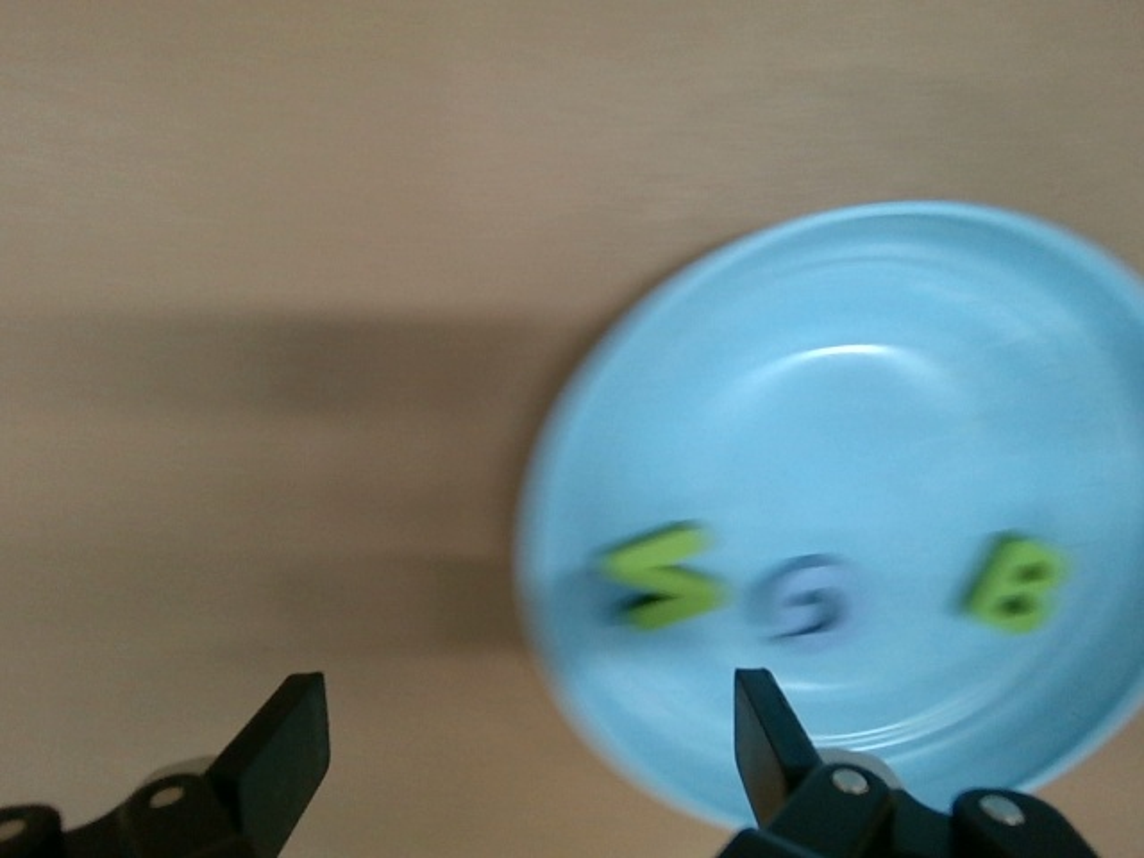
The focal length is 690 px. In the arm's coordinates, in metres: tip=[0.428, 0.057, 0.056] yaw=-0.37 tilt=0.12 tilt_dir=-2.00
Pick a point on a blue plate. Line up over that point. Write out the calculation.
Blue plate: at (857, 412)
Going straight down, the gripper lands at: (538, 608)
Gap right in the image ≈ 0.097 m
Gap up in the image ≈ 0.052 m
Image right, in the arm's axes = (cos(yaw), sin(yaw)) = (cos(-0.37), sin(-0.37)) = (0.932, -0.362)
Image up, in the arm's axes = (-sin(yaw), cos(yaw)) = (0.362, 0.932)
Move = gap right × image right + gap up × image up = 0.097 × (0.932, -0.362) + 0.052 × (0.362, 0.932) = (0.109, 0.013) m
Target = tip + move = (0.428, 0.057) + (0.109, 0.013) = (0.537, 0.070) m
Length of the move = √(0.109² + 0.013²) = 0.110 m
Already lined up (within 0.02 m)? 0.110 ≥ 0.02, so no
